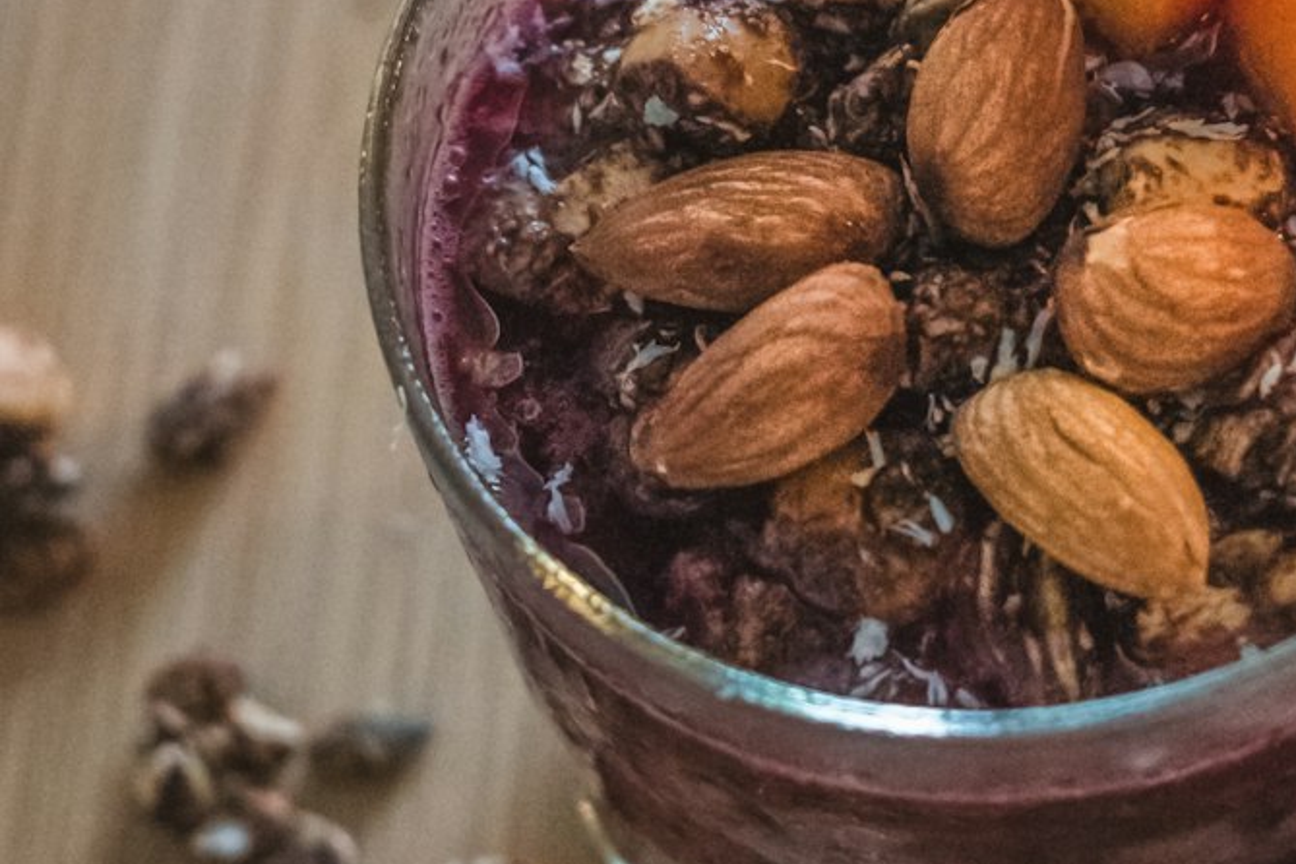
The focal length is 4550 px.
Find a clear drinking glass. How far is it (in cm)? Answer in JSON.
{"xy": [1033, 814], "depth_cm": 30.3}
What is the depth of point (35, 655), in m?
0.388
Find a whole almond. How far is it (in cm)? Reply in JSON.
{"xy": [742, 227], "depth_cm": 31.3}
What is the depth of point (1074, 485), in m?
0.300
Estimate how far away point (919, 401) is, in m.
0.312
